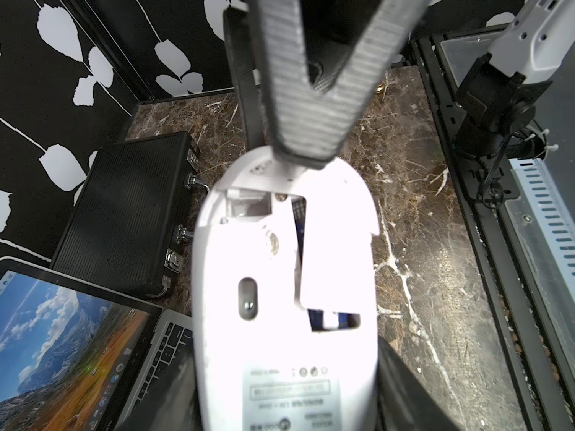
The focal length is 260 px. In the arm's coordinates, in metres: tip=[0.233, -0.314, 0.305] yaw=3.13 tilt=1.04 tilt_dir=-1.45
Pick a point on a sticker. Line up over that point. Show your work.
Sticker: pixel (292, 396)
Spot straight below the gripper: (287, 347)
Gap right in the picture ~ 0.005 m
Gap up in the picture ~ -0.012 m
Picture right, in the arm's axes = (cos(yaw), sin(yaw)) = (cos(3.13), sin(3.13)) = (-1.000, 0.012)
Picture up, in the arm's axes = (-sin(yaw), cos(yaw)) = (-0.012, -1.000)
Move = gap right * picture right + gap up * picture up = 0.005 * (-1.000, 0.012) + (-0.012) * (-0.012, -1.000) = (-0.005, 0.012) m
Goal = tip + move = (0.233, -0.314) + (-0.005, 0.012) = (0.228, -0.302) m
Length of the move = sqrt((-0.005)**2 + 0.012**2) = 0.013 m
Already lined up (within 0.02 m)? 0.013 < 0.02, so yes
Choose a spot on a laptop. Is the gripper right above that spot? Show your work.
Laptop: pixel (50, 354)
Spot straight below the gripper: (287, 347)
Gap right in the picture ~ -0.318 m
Gap up in the picture ~ 0.010 m (measured parallel to the ground, though from here the point appears below the landing spot)
Picture right, in the arm's axes = (cos(yaw), sin(yaw)) = (cos(3.13), sin(3.13)) = (-1.000, 0.012)
Picture up, in the arm's axes = (-sin(yaw), cos(yaw)) = (-0.012, -1.000)
Move = gap right * picture right + gap up * picture up = -0.318 * (-1.000, 0.012) + 0.010 * (-0.012, -1.000) = (0.318, -0.014) m
Goal = tip + move = (0.233, -0.314) + (0.318, -0.014) = (0.551, -0.328) m
Length of the move = sqrt(0.318**2 + (-0.014)**2) = 0.318 m
Lined up (within 0.02 m)? 0.318 >= 0.02, so no
